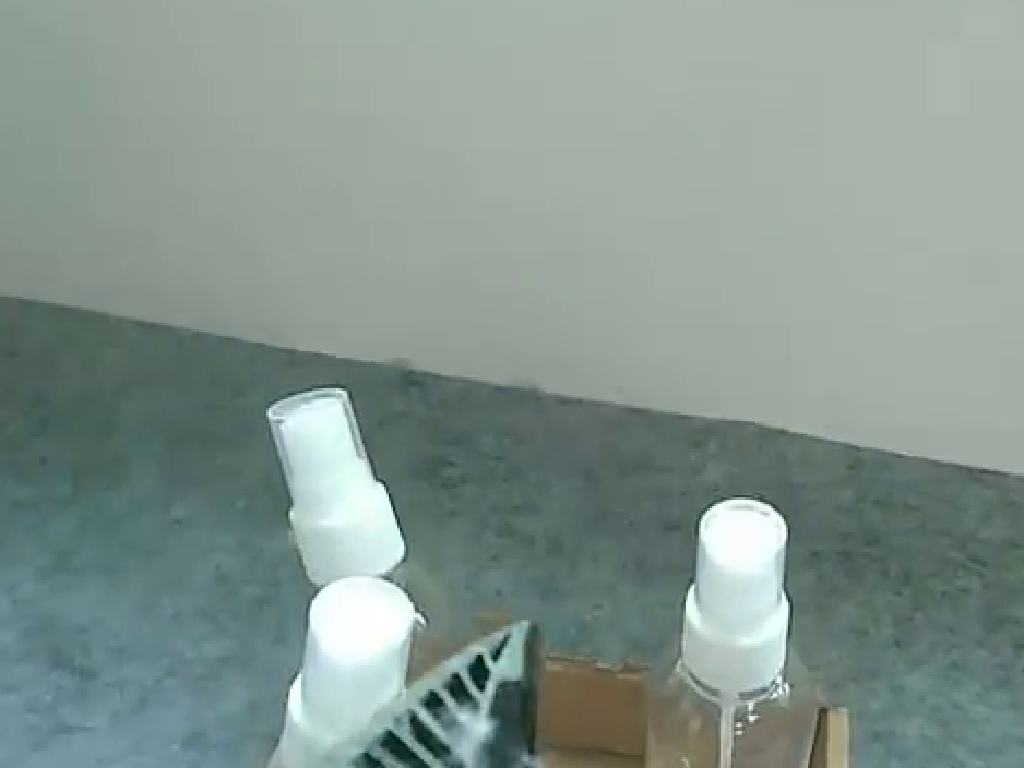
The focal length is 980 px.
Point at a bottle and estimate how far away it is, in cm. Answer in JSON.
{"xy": [734, 708], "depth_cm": 21.8}
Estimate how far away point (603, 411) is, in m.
0.45
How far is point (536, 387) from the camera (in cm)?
45.7
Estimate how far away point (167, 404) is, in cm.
44.7
